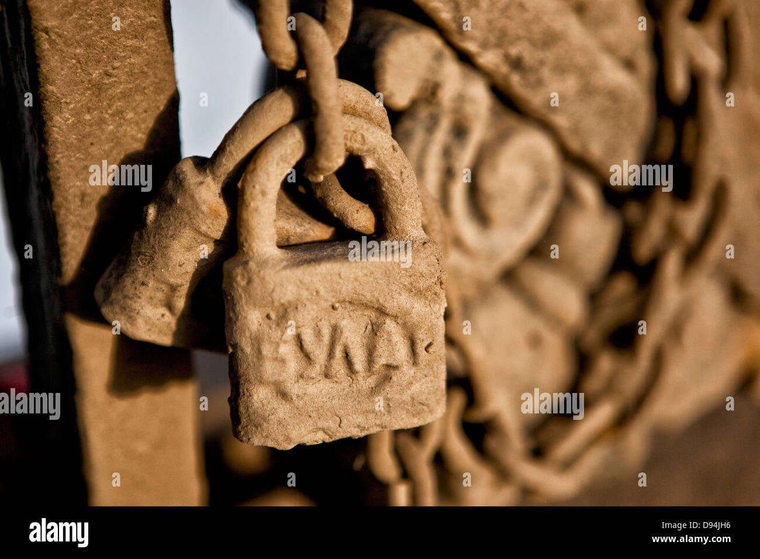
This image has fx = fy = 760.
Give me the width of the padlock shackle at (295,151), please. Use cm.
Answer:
3.2 centimetres.
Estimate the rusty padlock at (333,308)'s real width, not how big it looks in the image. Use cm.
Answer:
4.1 centimetres.
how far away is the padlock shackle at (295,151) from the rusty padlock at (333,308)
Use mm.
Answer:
30 millimetres.
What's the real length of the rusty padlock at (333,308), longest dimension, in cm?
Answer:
6.2 centimetres.
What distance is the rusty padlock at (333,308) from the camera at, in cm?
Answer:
14.4 centimetres.
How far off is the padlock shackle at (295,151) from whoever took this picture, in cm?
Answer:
13.6 centimetres.
